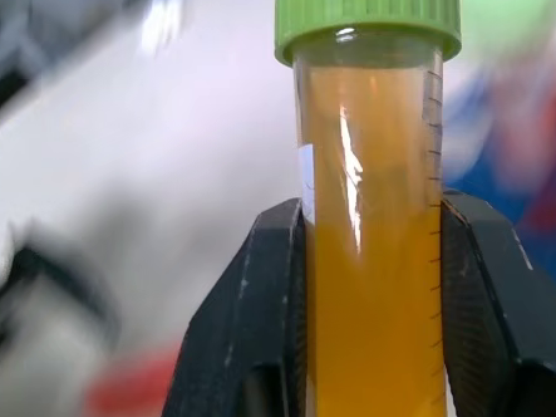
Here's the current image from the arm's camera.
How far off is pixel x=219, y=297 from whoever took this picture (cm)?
7.0cm
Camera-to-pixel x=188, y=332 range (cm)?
6.6cm
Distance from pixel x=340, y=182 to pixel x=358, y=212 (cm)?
0.6cm
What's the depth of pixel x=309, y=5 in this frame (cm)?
7.8cm
